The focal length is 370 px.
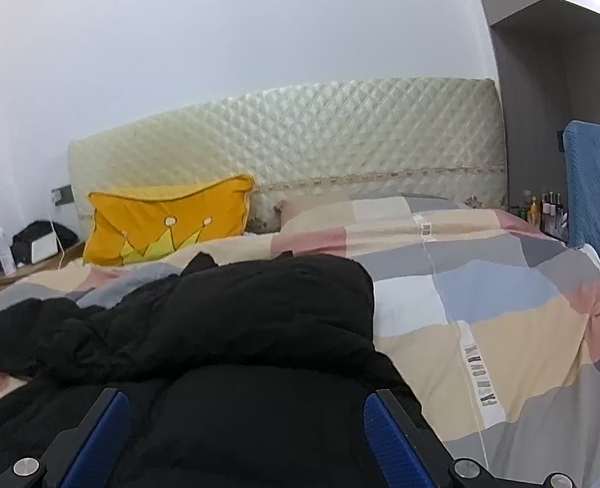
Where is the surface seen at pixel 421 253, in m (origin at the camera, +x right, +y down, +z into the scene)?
(0.270, 0.015, 0.774)

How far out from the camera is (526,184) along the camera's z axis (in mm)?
1226

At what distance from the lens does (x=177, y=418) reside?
0.288 meters

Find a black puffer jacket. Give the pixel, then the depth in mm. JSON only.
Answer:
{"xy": [246, 434], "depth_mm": 268}

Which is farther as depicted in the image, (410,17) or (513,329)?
(410,17)

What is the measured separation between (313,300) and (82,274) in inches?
34.80

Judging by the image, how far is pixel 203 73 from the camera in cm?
127.7

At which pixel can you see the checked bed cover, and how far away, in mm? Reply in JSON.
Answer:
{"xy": [512, 352], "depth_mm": 437}

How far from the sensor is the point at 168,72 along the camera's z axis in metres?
1.282

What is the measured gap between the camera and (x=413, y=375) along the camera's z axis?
1.395 feet

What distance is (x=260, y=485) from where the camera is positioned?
0.722ft

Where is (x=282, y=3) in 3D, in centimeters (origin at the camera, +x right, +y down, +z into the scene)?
(-2.5, -94.2, 119.6)

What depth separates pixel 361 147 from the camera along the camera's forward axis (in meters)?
1.229

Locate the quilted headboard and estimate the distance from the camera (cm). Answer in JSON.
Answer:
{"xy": [305, 138], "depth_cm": 124.0}

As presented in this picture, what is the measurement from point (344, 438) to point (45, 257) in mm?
1477

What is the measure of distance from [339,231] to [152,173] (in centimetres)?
78.5

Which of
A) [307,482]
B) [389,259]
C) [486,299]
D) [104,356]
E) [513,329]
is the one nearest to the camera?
[307,482]

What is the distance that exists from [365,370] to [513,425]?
182 millimetres

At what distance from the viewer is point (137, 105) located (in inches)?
51.95

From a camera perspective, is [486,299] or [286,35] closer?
[486,299]
